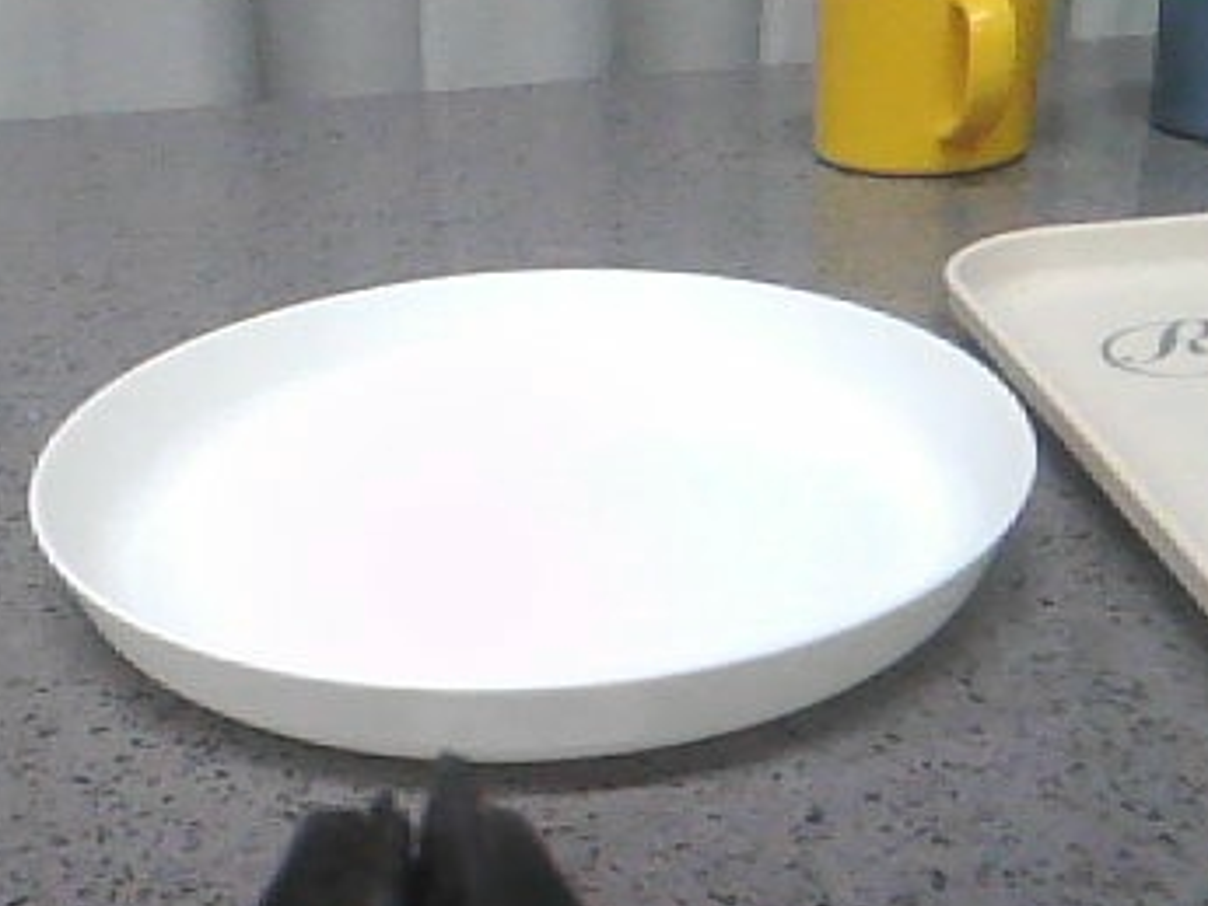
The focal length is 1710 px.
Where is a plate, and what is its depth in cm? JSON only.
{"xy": [526, 512], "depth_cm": 34.1}
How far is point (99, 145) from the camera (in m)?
0.661
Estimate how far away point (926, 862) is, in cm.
23.7
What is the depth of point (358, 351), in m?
0.407
